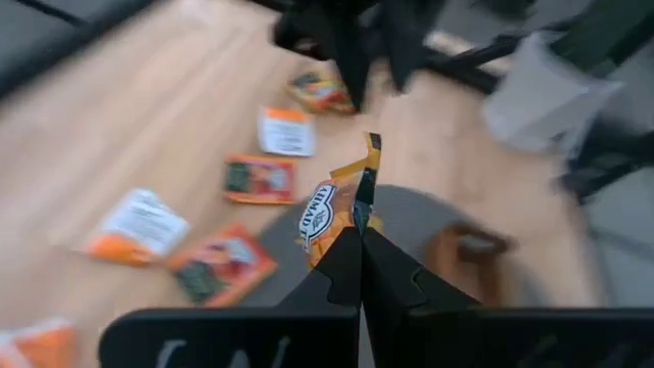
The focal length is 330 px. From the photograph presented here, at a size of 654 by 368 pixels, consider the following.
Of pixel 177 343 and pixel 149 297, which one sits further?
pixel 149 297

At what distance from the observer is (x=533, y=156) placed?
0.552 m

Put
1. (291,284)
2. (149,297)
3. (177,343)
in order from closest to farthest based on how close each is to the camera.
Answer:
(177,343)
(149,297)
(291,284)

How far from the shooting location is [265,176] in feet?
1.237

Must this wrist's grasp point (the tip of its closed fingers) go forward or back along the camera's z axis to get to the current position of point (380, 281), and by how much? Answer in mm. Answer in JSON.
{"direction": "back", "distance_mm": 36}

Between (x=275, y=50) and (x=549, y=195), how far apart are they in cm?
48.6

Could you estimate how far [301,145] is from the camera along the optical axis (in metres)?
0.421

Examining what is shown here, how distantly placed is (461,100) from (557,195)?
22.3cm

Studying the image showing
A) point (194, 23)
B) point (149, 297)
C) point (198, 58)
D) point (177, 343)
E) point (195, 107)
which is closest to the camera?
point (177, 343)

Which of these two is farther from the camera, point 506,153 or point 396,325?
point 506,153

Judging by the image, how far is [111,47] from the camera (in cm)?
44.1

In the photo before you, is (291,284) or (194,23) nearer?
(291,284)

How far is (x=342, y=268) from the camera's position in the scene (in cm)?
7.5

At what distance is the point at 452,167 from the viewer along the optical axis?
0.479m

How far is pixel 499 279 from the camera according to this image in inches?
13.16

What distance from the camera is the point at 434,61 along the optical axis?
2.012ft

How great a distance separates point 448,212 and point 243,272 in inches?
10.32

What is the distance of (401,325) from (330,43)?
0.648ft

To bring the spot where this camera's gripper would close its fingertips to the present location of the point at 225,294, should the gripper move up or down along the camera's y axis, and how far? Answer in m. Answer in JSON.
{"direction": "down", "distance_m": 0.075}

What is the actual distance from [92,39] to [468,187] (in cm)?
54.8

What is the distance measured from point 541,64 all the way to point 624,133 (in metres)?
0.345

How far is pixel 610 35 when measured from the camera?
1.400ft

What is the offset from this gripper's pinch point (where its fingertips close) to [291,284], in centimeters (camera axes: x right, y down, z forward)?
(-4.6, 7.4, 20.5)

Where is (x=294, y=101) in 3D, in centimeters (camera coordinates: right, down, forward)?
(-5.0, -12.2, 47.3)

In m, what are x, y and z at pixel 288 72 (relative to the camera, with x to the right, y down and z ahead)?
(-0.063, -0.178, 0.510)

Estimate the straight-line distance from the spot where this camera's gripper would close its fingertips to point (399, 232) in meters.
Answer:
0.284

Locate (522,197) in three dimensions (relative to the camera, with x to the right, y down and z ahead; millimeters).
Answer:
(282, 16, 481)
